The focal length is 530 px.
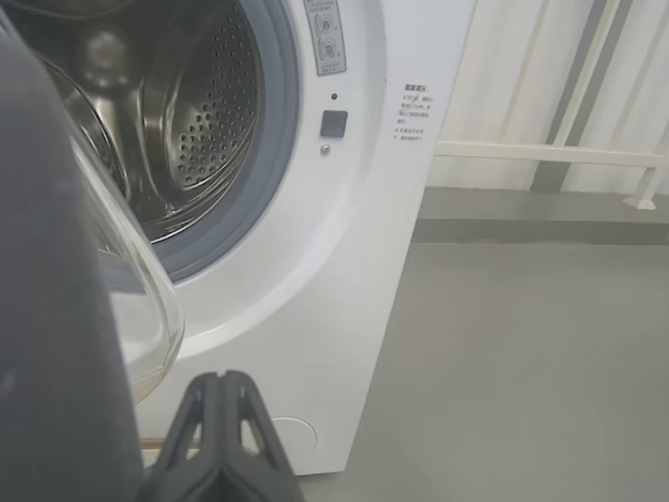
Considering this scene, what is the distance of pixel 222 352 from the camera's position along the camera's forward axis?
529mm

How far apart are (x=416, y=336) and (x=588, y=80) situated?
737 millimetres

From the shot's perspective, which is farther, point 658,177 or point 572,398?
point 658,177

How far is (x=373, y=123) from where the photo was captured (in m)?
0.484

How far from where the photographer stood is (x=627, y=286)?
56.12 inches

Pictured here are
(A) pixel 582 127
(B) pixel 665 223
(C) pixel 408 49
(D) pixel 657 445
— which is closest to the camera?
(C) pixel 408 49

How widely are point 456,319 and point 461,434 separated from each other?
33.8cm

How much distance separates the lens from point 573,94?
133.4cm

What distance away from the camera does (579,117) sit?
1.348m

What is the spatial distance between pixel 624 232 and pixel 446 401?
98.2 cm

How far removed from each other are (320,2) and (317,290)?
0.254 metres

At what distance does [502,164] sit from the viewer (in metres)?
1.633

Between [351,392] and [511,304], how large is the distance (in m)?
0.723

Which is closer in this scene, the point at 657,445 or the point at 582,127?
the point at 657,445

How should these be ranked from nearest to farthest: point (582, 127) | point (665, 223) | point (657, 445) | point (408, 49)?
point (408, 49) < point (657, 445) < point (582, 127) < point (665, 223)

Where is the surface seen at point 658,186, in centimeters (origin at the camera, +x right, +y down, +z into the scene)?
(83.0, -16.3, 156.0)

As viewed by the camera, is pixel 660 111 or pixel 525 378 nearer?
pixel 525 378

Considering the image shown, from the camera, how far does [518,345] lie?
42.83 inches

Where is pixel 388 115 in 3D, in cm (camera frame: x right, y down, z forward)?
(4.3, -11.4, 47.7)

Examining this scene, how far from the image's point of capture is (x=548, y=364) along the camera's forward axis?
1.042 metres

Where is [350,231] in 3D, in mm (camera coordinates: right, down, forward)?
(13, -17, 517)

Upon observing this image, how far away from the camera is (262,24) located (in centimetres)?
41.5

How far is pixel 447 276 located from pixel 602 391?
1.315ft
